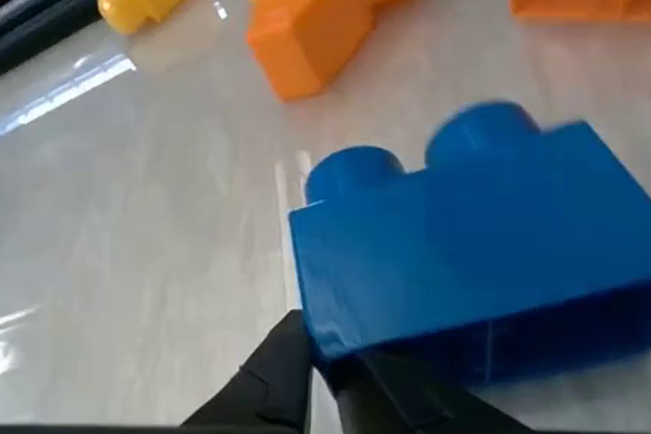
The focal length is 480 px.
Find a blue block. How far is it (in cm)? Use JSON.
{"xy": [499, 263], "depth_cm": 8.5}
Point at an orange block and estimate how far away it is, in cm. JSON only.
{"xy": [313, 18], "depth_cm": 17.0}
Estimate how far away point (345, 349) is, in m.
0.085
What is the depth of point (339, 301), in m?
0.092
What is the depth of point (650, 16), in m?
0.129
